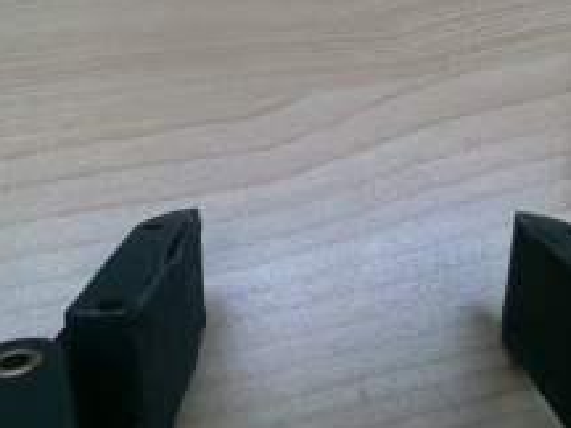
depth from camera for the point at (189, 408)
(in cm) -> 10.1
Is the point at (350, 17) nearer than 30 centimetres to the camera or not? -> yes
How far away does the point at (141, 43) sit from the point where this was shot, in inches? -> 5.8
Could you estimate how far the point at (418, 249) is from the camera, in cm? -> 11.6
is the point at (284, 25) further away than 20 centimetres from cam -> no
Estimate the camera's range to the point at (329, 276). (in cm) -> 11.4
